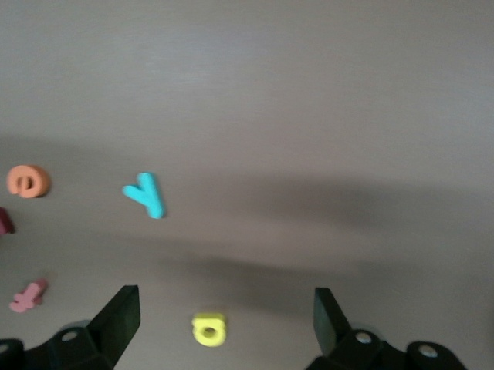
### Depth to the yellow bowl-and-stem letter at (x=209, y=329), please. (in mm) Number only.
244

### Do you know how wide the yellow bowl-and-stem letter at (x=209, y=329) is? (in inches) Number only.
1.1

